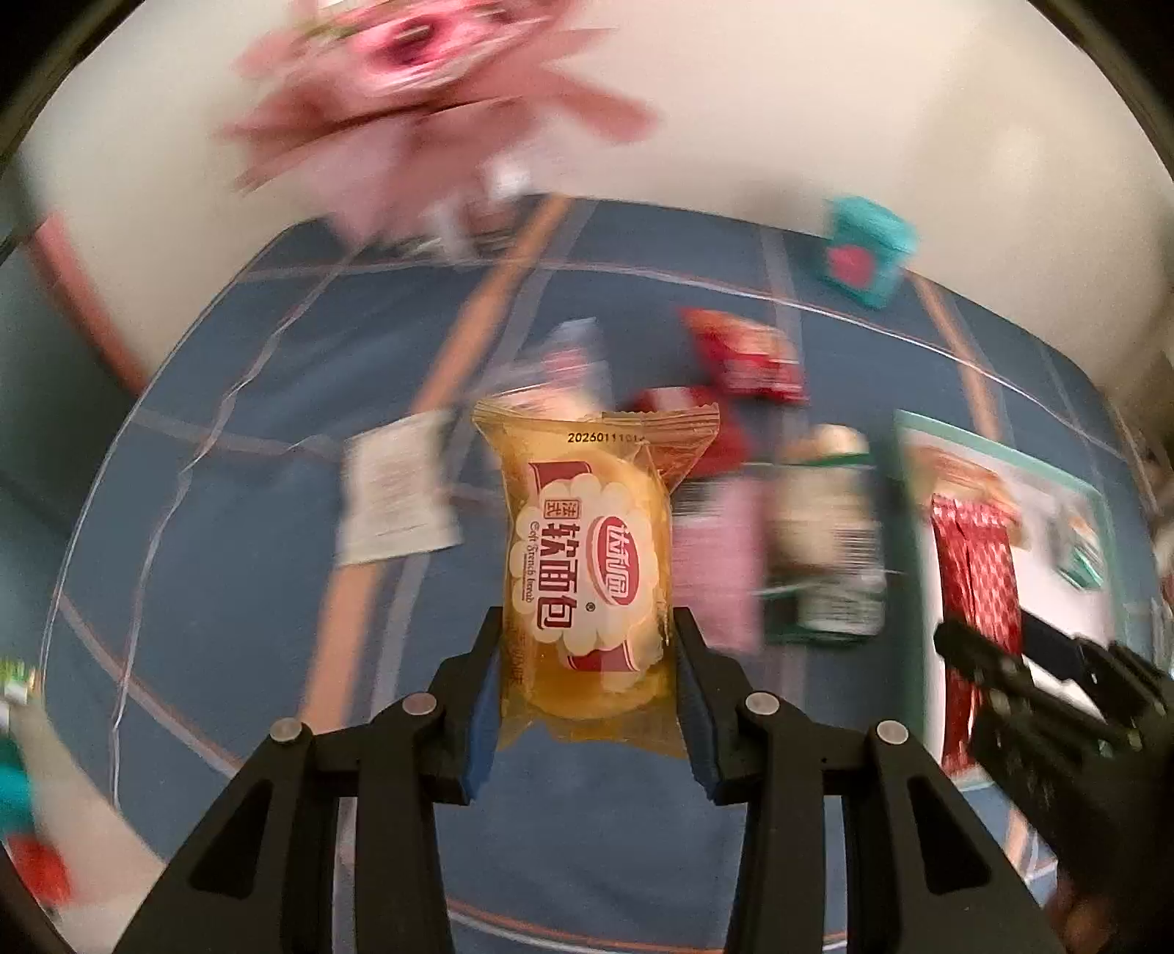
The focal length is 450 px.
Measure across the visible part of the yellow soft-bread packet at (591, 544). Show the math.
Real size ≈ 8.4 cm
Edges: (587, 740), (595, 418)
Apparent size = √((595 - 587)² + (740 - 418)²) = 322 px
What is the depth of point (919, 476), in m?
0.214
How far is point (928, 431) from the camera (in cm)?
23.4
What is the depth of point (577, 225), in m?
0.380
